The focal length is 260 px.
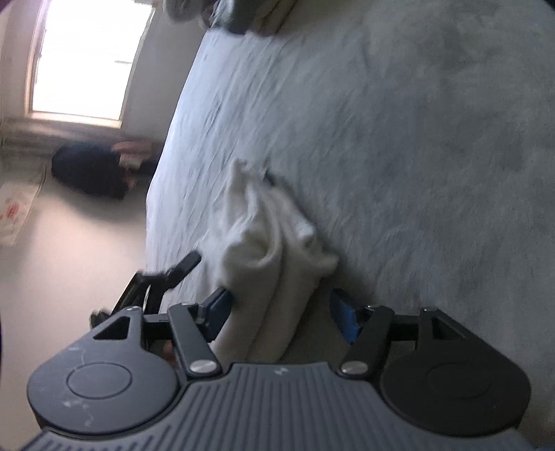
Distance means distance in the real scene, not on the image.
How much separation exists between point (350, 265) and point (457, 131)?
3.63 inches

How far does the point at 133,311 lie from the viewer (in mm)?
76

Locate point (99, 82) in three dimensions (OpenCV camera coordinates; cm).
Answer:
(-180.4, -147.5, 177.7)

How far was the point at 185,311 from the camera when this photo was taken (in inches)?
3.45

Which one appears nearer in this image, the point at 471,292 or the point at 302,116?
the point at 471,292

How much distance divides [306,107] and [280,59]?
113 mm

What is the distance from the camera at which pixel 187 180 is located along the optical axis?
1.937 ft

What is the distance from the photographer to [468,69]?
0.081 meters

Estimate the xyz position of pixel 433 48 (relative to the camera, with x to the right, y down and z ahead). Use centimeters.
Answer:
(8.4, -10.1, 9.7)

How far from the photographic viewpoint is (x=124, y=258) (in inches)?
78.82

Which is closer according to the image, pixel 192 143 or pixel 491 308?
pixel 491 308

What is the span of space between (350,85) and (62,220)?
8.851ft

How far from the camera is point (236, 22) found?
246mm

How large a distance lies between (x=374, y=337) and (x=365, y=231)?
75 mm

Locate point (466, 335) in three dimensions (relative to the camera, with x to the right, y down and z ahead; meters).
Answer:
(0.059, 0.033, 0.061)

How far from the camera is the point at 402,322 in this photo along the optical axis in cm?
8.0

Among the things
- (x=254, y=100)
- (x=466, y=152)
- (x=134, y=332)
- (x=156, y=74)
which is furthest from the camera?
(x=156, y=74)

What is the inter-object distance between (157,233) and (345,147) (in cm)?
106.3

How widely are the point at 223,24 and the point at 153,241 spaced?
1.130 m

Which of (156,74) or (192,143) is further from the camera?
(156,74)

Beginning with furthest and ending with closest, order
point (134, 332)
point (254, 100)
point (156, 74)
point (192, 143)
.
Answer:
point (156, 74), point (192, 143), point (254, 100), point (134, 332)

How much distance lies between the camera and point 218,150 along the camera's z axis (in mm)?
406

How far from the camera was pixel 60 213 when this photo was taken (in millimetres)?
1824
